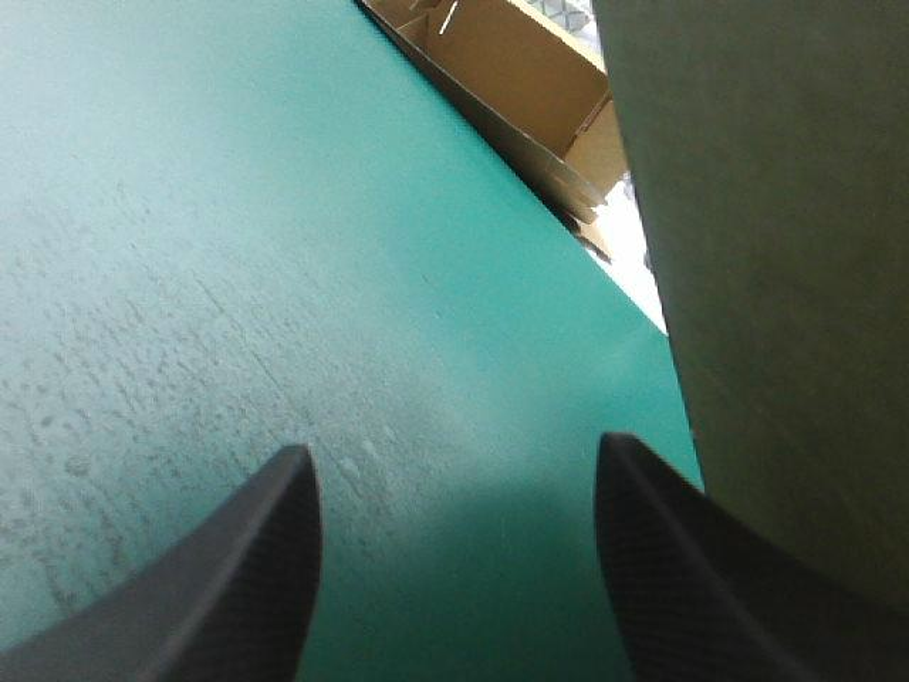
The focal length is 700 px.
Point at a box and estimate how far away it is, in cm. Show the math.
Pixel: (513, 71)
Edges: (468, 117), (560, 30)
Size in pixels = sqrt((560 - 468)^2 + (117 - 30)^2) = 127 px
Real size: about 16.4 cm
Distance = focal length * real size / size in pixels = 700 * 16.4 / 127 = 90.4 cm
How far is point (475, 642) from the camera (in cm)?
37.8
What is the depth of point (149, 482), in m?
0.322
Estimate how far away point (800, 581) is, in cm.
7.4
